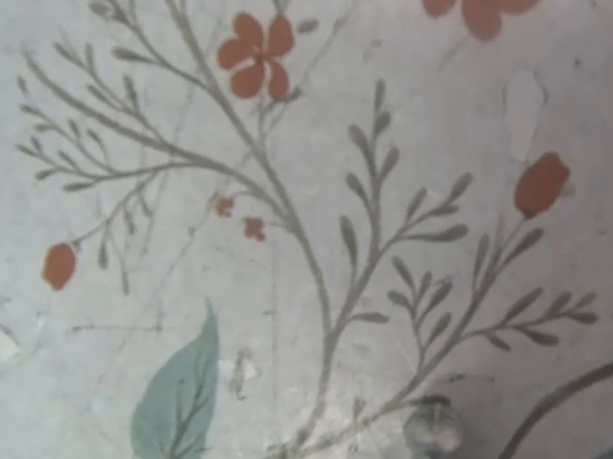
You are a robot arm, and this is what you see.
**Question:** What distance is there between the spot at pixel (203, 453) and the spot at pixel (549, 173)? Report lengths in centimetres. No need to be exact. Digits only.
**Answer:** 8

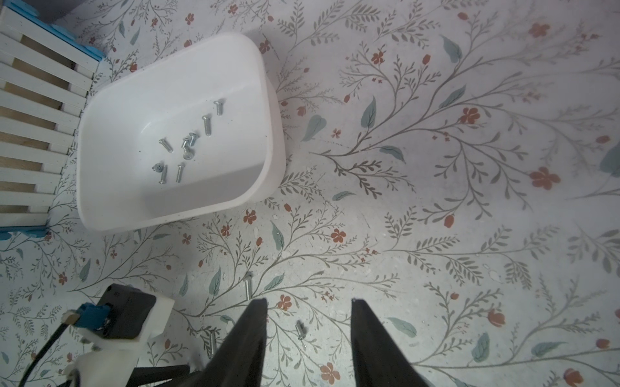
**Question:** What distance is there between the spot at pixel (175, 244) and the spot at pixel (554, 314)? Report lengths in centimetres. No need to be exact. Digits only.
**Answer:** 38

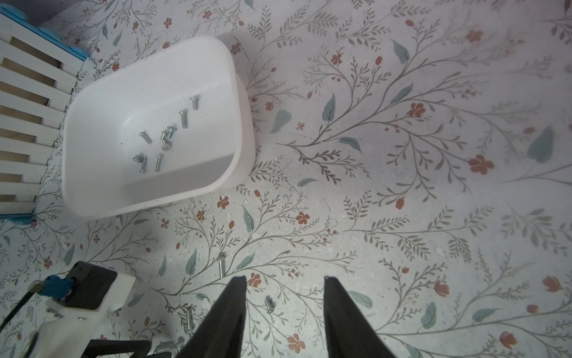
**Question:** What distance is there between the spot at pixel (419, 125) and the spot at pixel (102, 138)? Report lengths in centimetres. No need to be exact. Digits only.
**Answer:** 42

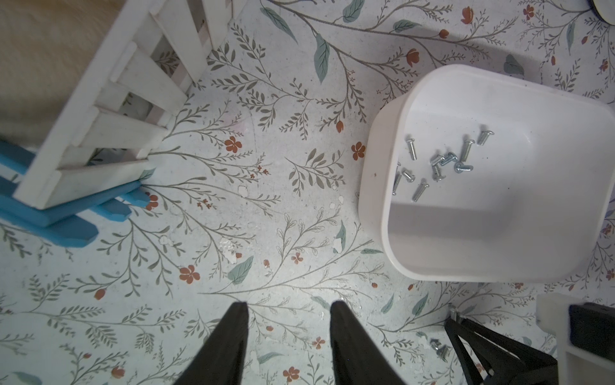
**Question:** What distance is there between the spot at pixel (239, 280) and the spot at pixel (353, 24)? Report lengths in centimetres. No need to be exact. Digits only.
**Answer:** 26

